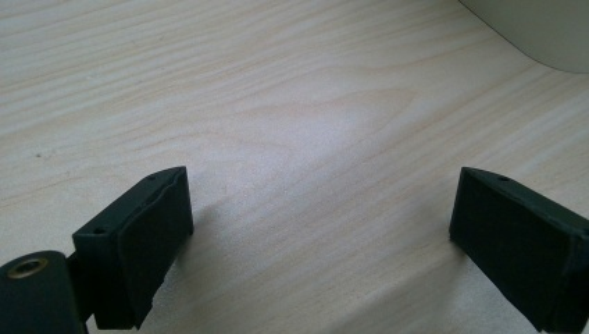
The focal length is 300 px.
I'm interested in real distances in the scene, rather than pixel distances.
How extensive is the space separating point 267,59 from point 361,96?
0.046 meters

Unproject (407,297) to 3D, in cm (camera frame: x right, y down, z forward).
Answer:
(3.4, 3.9, 9.1)

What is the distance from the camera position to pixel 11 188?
109 mm

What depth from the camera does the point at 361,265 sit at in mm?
96

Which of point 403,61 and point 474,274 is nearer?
point 474,274

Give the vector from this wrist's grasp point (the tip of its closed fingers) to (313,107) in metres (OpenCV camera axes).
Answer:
(-0.002, -0.032, 0.010)

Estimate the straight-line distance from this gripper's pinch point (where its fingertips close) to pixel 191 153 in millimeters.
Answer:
50

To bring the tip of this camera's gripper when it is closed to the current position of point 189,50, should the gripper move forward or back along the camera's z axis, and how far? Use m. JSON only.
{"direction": "forward", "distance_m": 0.026}

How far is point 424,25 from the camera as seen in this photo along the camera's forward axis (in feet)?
0.479

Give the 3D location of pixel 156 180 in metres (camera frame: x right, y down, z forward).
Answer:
(-0.037, 0.003, 0.081)

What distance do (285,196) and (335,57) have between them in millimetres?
71

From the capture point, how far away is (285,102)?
0.411 ft

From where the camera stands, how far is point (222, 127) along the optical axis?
120 millimetres

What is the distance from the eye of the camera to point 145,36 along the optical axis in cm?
14.4

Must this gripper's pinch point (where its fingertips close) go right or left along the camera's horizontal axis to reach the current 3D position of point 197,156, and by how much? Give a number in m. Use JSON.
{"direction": "left", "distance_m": 0.046}

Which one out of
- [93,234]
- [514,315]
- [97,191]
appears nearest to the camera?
[93,234]

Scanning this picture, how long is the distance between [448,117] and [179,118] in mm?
108

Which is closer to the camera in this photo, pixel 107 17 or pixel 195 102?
pixel 195 102

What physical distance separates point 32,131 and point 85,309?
0.097 metres

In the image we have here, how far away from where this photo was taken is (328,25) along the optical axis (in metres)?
0.147

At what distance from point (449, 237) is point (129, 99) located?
13.4 cm

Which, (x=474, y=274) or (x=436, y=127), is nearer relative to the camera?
(x=474, y=274)

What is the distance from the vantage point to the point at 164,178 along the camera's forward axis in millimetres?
82

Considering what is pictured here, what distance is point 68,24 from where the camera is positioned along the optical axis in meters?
0.149

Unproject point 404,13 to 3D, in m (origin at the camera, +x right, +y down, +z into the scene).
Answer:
(0.056, -0.077, 0.150)

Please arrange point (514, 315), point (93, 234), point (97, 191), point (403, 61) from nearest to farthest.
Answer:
point (93, 234) < point (514, 315) < point (97, 191) < point (403, 61)

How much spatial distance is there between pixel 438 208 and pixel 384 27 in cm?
9.2
